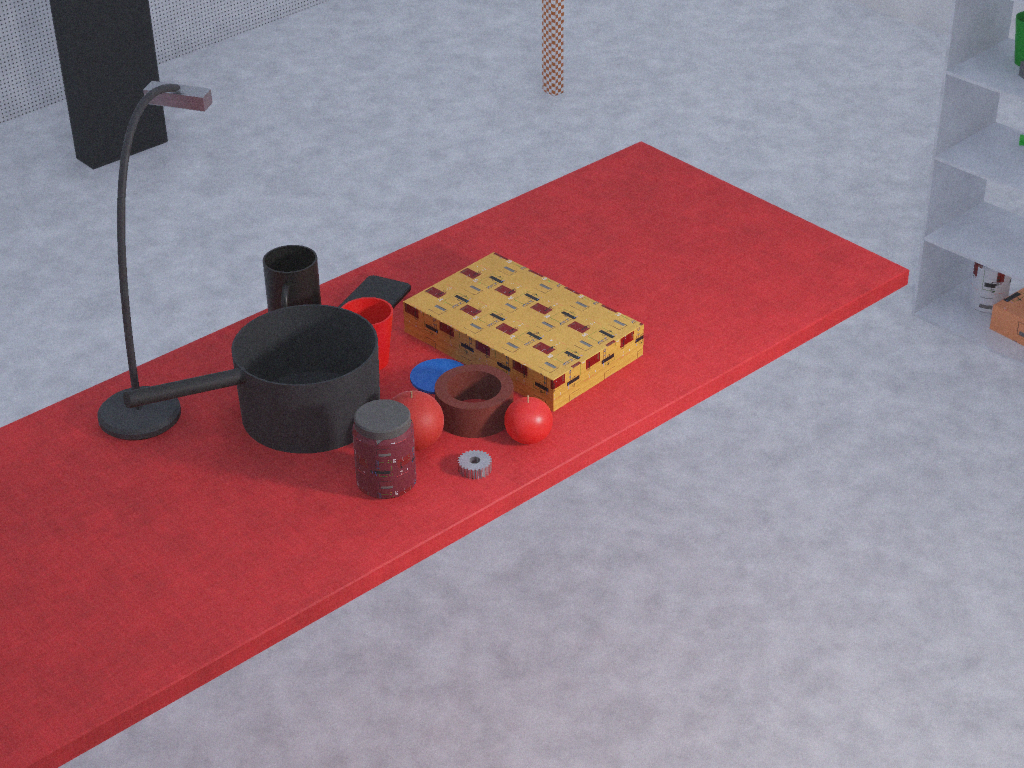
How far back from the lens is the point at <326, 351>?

The z-distance from the camera to the point at <326, 351> is 262 centimetres.

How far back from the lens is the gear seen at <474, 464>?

The z-distance from the camera to the gear seen at <474, 464> is 244 centimetres.

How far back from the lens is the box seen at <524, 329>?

The z-distance from the camera to the box seen at <524, 329> is 263 centimetres.

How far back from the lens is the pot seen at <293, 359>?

The z-distance from the camera to the pot seen at <293, 359> is 262 centimetres.

